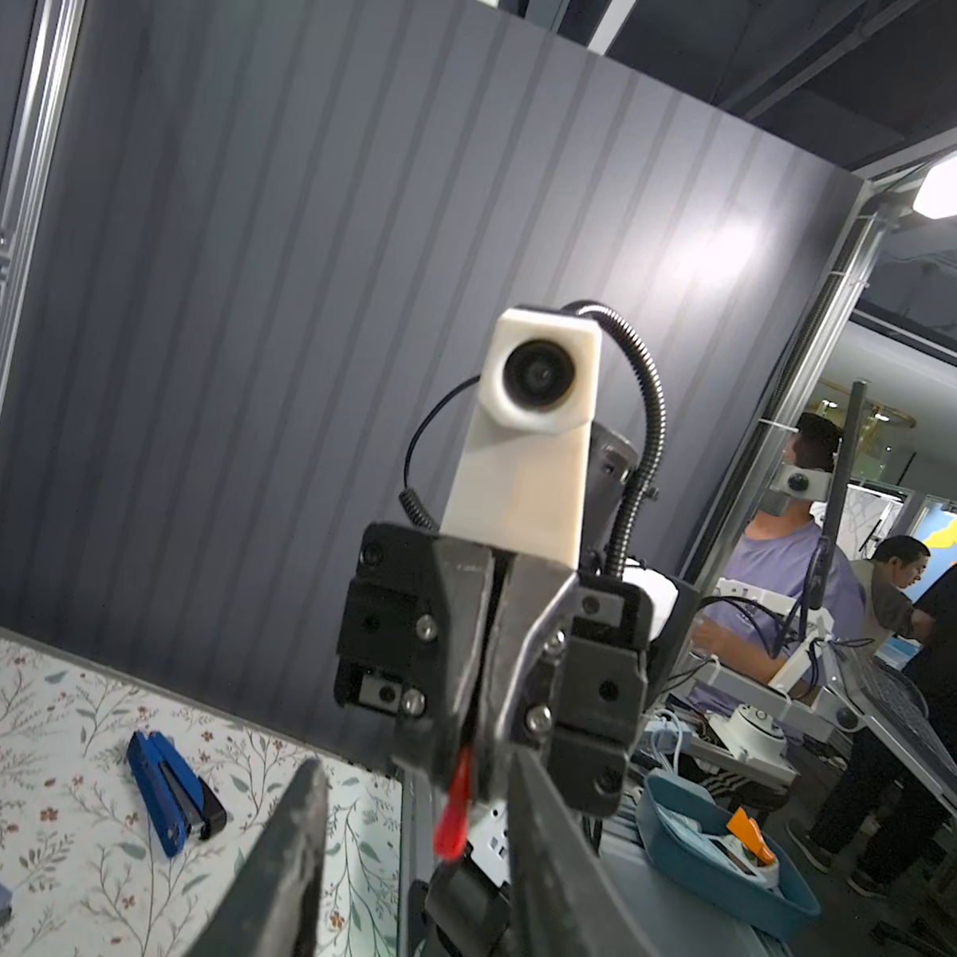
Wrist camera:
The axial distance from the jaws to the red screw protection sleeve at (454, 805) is 2.4 cm.
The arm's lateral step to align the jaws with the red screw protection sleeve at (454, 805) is 1.2 cm to the right.
